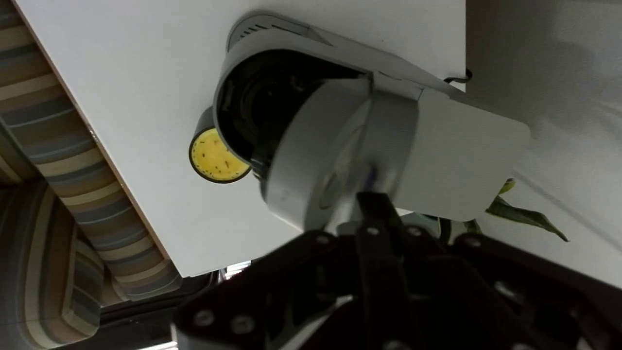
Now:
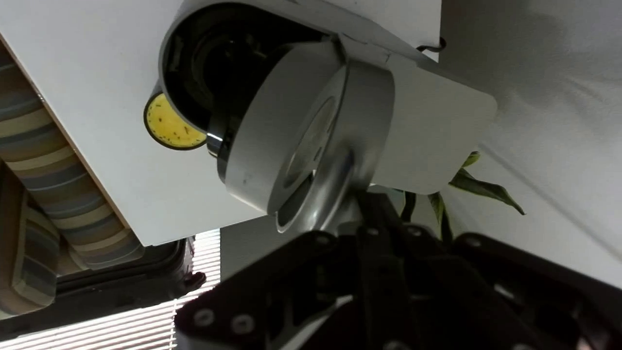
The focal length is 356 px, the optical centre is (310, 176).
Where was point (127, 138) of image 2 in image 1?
[170, 173]
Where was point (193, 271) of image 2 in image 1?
hidden
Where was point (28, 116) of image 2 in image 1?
[83, 155]
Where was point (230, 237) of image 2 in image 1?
hidden
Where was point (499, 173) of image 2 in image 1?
[537, 201]
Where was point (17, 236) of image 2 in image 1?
[67, 267]
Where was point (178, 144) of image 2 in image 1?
[219, 177]
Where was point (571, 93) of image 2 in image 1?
[605, 117]
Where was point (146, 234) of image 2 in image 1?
[185, 265]
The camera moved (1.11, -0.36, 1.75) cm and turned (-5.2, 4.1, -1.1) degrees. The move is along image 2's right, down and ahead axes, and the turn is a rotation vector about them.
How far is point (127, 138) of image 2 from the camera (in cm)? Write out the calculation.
Match in image 1: (170, 173)
Lens distortion: small
Corrected for the turn = (170, 173) rotated by (5.2, -4.1, 1.1) degrees = (139, 137)
Parallax in x = 139 - 127 = 12 px
Pixels from centre = 139 - 310 = -171 px
Depth = (focal length · move right - pixels from centre · move ahead) / parallax = (356 · 1.11 - (-171) · 1.75) / 12 = (395.16 - (-299.25)) / 12 = 694.41 / 12 = 57.9 cm
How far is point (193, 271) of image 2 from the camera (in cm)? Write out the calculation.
Match in image 1: hidden, so can't triangulate
Depth ≈ 118.1 cm
